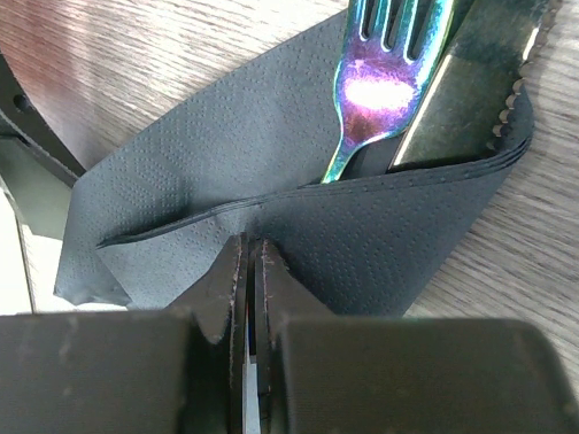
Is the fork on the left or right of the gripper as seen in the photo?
Right.
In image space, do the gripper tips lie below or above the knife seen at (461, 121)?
Below.
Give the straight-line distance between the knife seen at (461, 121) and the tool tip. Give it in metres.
Approximately 0.080 metres.
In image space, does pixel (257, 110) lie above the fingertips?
Yes.
